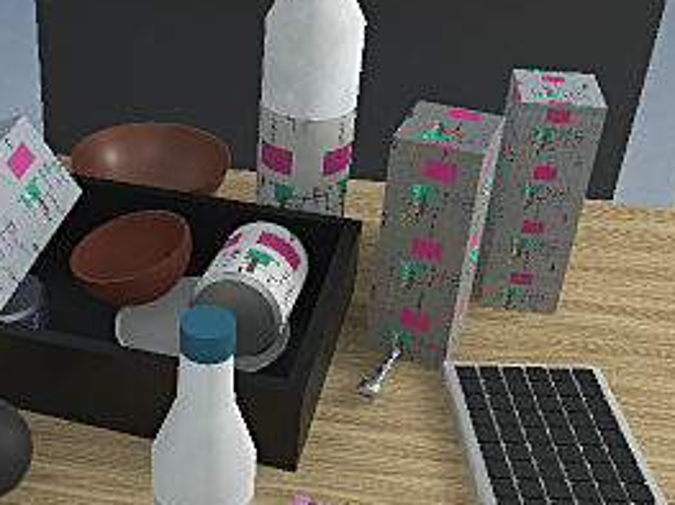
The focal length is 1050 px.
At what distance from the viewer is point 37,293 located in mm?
884

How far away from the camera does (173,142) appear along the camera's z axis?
3.759ft

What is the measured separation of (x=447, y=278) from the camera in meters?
0.865

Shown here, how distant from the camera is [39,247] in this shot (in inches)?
33.78

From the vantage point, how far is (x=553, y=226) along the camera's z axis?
954 millimetres

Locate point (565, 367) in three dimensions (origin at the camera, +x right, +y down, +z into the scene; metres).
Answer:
(0.185, 0.096, 0.911)

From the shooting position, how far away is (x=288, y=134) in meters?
0.963

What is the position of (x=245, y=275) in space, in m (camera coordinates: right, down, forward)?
(-0.069, 0.017, 0.786)

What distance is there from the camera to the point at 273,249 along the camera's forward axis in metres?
0.838

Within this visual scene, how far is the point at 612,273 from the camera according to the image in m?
1.073

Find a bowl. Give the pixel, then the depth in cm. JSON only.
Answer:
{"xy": [134, 255], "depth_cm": 92.0}

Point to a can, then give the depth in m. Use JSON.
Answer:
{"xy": [255, 283], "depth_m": 0.786}
